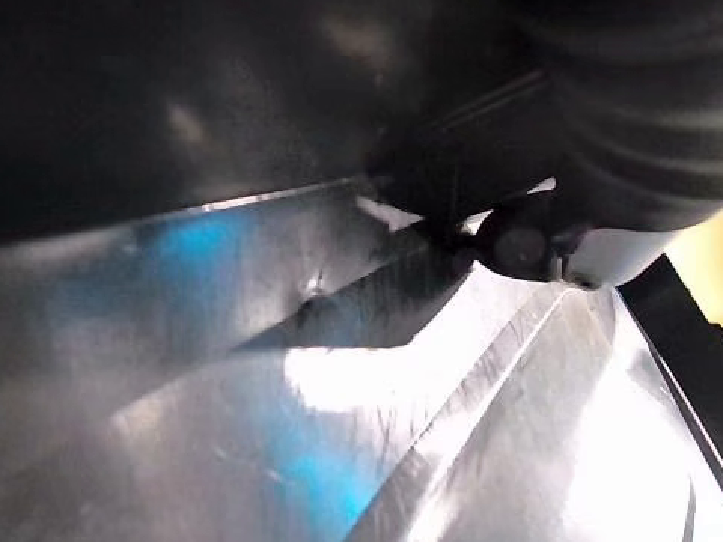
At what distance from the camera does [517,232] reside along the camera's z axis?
89 millimetres

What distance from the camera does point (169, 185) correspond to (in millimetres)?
63

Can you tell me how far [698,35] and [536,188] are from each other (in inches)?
1.87

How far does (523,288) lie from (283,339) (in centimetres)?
9.3

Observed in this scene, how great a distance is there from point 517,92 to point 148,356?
60mm

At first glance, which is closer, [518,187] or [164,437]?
[164,437]

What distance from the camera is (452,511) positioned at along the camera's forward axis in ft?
0.31

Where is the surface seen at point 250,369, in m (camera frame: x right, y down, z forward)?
(-0.018, 0.016, 0.071)

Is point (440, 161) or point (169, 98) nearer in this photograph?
point (169, 98)

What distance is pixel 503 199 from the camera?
8.8cm

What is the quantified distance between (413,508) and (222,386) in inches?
1.87

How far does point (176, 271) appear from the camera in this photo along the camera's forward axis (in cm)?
6.7

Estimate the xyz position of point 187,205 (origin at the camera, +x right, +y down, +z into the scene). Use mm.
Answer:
(-27, -10, 69)

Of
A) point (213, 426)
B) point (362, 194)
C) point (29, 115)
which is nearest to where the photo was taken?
point (29, 115)

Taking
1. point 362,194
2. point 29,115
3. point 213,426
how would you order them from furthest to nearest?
point 362,194 → point 213,426 → point 29,115

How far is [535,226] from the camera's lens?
0.277ft

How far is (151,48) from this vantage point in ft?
0.14

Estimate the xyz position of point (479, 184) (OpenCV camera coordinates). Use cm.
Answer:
(2.2, -1.6, 8.5)

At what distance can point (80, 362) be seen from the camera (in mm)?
55

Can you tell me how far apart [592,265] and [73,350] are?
0.256 ft

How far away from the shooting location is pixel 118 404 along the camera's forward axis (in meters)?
0.06

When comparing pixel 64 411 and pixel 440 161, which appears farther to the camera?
pixel 440 161

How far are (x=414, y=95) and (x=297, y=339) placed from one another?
4.4 cm
